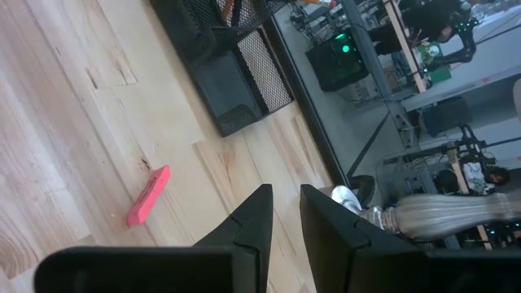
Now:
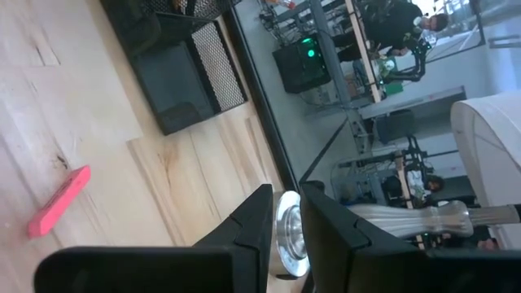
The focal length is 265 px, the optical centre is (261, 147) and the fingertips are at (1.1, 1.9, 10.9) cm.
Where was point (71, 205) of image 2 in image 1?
[157, 200]
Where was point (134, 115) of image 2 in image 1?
[196, 121]
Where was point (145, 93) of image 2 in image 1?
[203, 100]
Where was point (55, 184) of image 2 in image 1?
[142, 183]
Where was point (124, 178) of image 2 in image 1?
[193, 177]
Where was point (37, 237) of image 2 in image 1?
[134, 226]
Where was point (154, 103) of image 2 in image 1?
[212, 109]
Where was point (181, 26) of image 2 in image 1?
[228, 37]
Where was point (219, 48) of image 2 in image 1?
[264, 53]
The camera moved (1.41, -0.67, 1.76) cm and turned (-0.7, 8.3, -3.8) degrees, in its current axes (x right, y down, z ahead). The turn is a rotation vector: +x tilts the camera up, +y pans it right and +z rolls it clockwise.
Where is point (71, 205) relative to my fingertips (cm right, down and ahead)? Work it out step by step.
In image 1: (157, 200)
Lens distortion: small
Without the rotation = (157, 200) rotated by (0.7, -8.3, 3.8) degrees = (106, 192)
Parallax in x = 106 - 71 = 35 px
Pixels from centre = 106 - 261 = -155 px
Depth = (focal length × move right - pixels from centre × move ahead) / parallax = (265 × 1.41 - (-155) × 1.76) / 35 = (373.65 - (-272.8)) / 35 = 646.45 / 35 = 18.5 cm
Right of the camera ≈ -13.5 cm
Down from the camera ≈ 4.1 cm
From the fingertips = (right, down, depth) - fingertips = (-13.5, 4.1, 18.5) - (1.1, 1.9, 10.9) = (-14.6, 2.2, 7.6) cm
Would closing now pinch that exact spot? no
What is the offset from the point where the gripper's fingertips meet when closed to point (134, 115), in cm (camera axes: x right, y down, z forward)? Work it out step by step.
In image 1: (196, 121)
Lens distortion: small
Without the rotation = (196, 121) rotated by (0.7, -8.3, 3.8) degrees = (156, 111)
Parallax in x = 156 - 134 = 22 px
Pixels from centre = 156 - 261 = -105 px
Depth = (focal length × move right - pixels from centre × move ahead) / parallax = (265 × 1.41 - (-105) × 1.76) / 22 = (373.65 - (-184.8)) / 22 = 558.45 / 22 = 25.4 cm
Right of the camera = (x - centre x) × depth / focal length = (134 - 261) × 25.4 / 265 = -12.2 cm
Down from the camera = (y - centre y) × depth / focal length = (115 - 147) × 25.4 / 265 = -3.1 cm
From the fingertips = (right, down, depth) - fingertips = (-12.2, -3.1, 25.4) - (1.1, 1.9, 10.9) = (-13.3, -5.0, 14.5) cm
Would closing now pinch that exact spot? no
